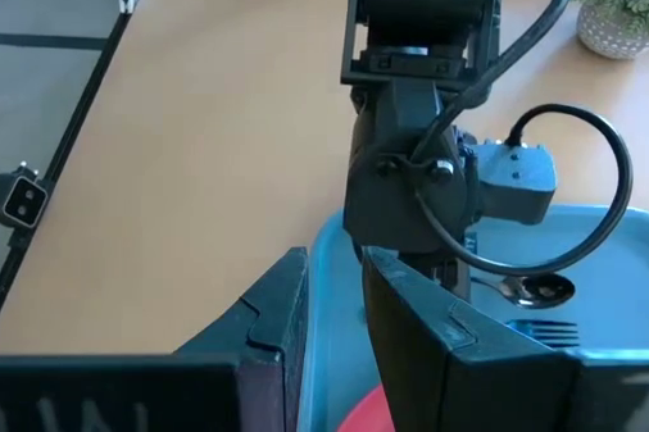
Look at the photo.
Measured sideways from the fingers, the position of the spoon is 19.8 cm to the right.
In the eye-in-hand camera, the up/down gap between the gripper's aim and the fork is 18.3 cm down.
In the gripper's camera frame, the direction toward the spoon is down.
